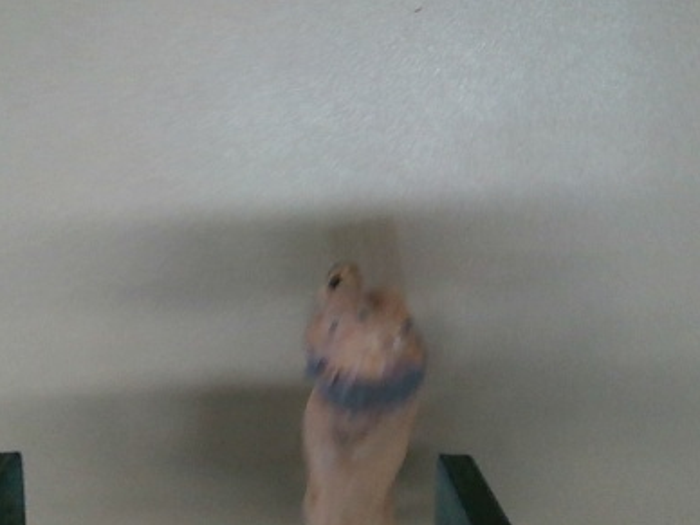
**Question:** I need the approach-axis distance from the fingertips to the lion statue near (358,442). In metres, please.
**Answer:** 0.03 meters.

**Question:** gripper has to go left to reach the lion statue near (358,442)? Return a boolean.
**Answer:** False

